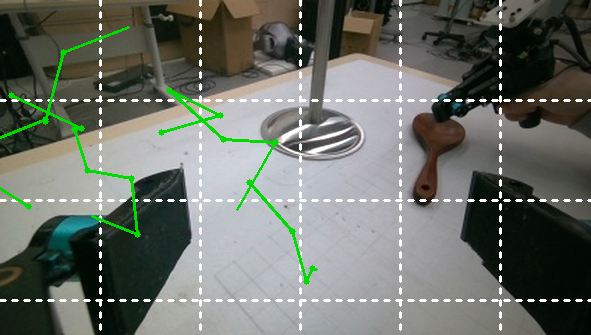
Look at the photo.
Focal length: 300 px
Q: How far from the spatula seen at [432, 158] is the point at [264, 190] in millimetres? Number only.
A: 212
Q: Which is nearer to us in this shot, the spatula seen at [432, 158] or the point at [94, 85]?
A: spatula seen at [432, 158]
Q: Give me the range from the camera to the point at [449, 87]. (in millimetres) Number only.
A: 629
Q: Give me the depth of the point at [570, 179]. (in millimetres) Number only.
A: 382
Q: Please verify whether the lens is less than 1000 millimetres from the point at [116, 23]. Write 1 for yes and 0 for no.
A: 0
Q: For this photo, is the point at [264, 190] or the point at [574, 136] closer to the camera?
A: point at [264, 190]
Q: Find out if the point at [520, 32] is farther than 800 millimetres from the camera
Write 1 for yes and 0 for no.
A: 0
